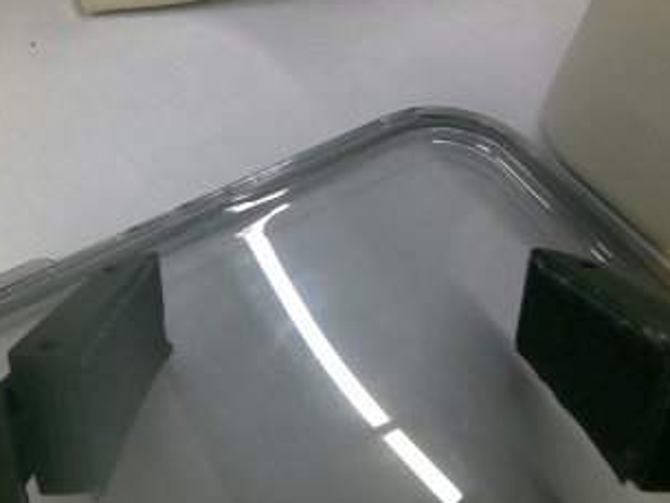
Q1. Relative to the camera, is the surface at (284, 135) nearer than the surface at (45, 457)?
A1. No

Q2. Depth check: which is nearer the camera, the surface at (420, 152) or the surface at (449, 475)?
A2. Should be the surface at (449, 475).

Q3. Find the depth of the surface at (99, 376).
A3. 6.0 centimetres or so.

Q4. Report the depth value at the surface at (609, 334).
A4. Close to 6.8 centimetres.

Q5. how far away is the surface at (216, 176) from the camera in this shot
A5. Its depth is about 13.0 centimetres.

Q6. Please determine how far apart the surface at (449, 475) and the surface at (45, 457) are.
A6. Straight line: 7.3 centimetres.

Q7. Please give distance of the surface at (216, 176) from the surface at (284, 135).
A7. It's about 2.4 centimetres.

